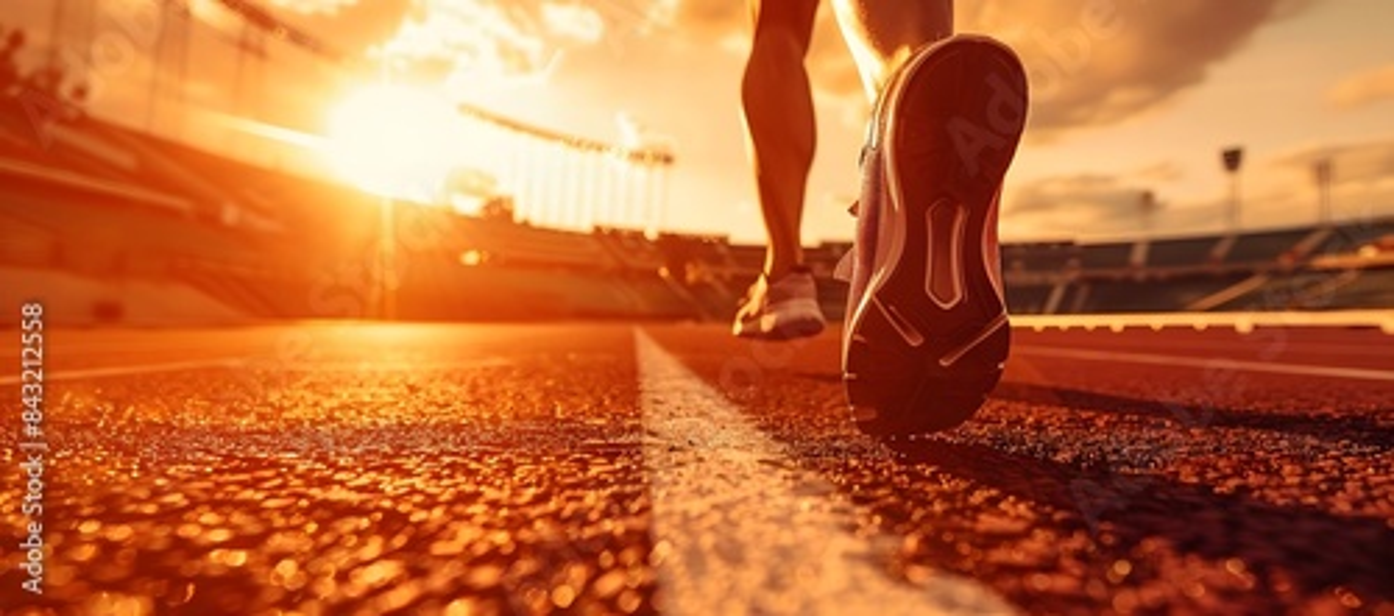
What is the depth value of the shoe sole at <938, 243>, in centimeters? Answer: 66.4
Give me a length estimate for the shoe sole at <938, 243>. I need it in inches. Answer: 10.2
